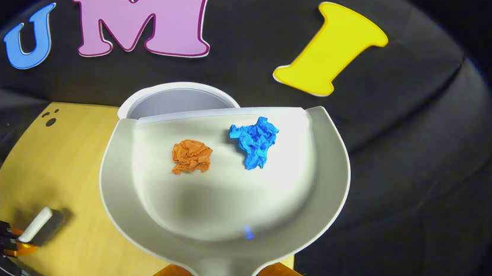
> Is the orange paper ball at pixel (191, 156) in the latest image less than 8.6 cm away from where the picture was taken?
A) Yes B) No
B
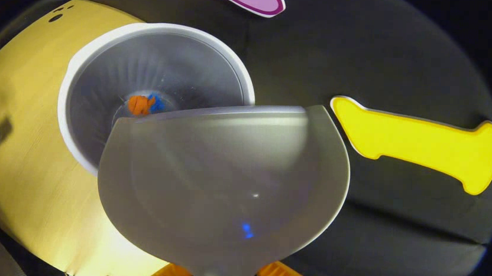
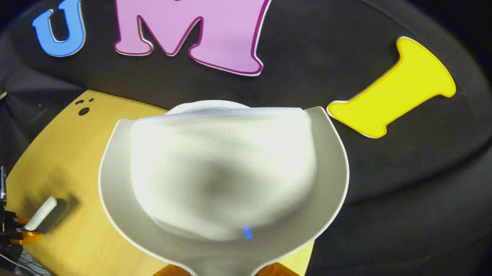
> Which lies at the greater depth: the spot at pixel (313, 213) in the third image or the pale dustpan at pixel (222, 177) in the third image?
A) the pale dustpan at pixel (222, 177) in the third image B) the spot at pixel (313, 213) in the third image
A
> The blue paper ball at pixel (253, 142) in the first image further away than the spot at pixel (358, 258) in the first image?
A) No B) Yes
A
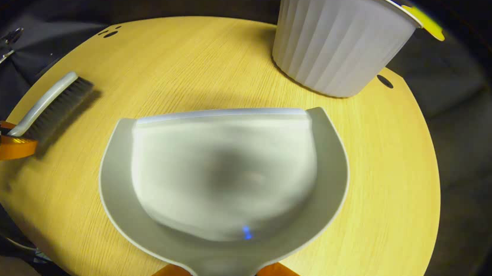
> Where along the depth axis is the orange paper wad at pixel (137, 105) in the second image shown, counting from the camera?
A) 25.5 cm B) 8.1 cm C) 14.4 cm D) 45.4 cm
A
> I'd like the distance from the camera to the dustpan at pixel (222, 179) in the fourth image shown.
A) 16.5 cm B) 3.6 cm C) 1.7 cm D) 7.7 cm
A
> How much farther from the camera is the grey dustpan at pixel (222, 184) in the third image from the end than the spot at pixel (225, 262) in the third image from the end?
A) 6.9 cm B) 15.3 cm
A
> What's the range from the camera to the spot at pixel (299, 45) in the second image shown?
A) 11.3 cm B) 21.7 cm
B
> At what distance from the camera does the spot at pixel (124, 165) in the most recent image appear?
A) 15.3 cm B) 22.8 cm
A
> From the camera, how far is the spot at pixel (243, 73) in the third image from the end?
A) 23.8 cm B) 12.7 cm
A
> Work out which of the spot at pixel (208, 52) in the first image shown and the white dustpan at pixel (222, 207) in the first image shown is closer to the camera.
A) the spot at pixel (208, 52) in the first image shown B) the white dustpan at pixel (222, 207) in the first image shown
B
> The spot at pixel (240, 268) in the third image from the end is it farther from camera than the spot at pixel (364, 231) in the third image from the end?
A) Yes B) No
B
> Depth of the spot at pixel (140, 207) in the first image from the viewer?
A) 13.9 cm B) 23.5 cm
A
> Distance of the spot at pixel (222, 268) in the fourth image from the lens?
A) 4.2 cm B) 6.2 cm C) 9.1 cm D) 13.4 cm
C
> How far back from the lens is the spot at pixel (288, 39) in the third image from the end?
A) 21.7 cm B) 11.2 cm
A
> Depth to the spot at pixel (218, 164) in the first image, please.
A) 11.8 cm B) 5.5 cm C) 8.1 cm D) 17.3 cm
D
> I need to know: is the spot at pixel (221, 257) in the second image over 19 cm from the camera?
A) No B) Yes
A
